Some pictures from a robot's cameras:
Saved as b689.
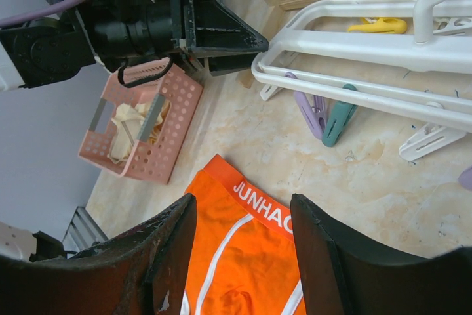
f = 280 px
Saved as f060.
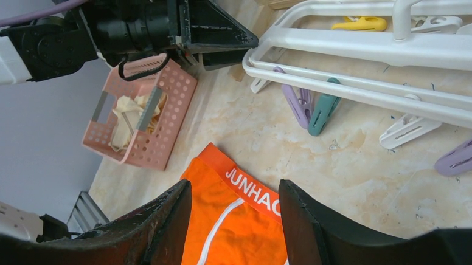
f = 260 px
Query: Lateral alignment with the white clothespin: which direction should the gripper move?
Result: Right.
